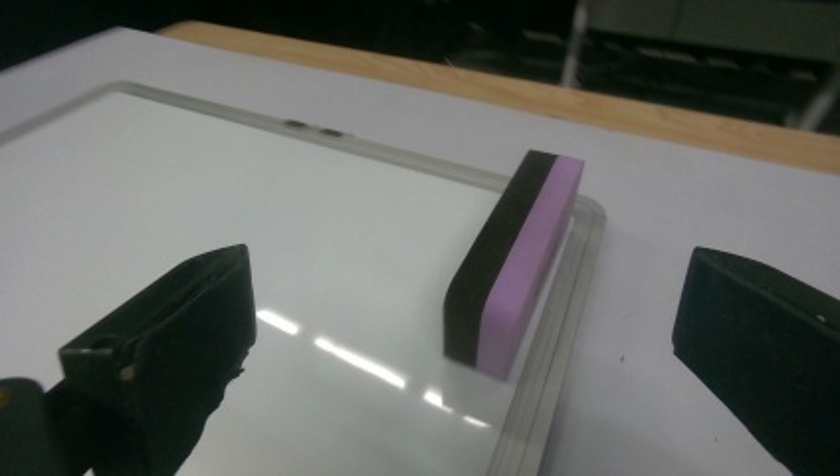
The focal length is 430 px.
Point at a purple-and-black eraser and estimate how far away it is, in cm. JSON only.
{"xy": [500, 276], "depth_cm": 16.0}
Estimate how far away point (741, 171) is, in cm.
29.3
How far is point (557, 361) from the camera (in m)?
0.190
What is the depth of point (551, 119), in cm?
34.9
